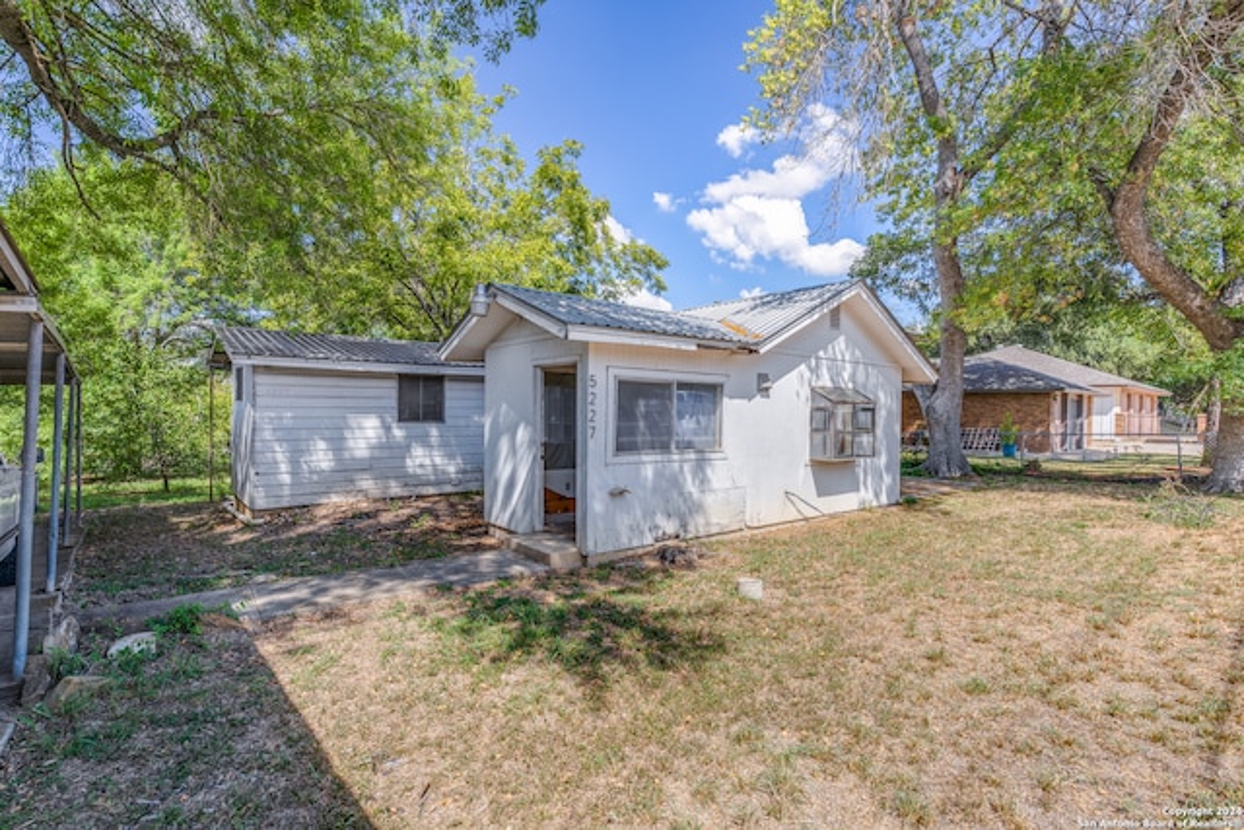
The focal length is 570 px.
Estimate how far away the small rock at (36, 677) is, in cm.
348.1
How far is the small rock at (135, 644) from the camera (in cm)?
410.5
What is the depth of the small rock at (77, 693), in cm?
346.0
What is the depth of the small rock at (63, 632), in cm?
402.0
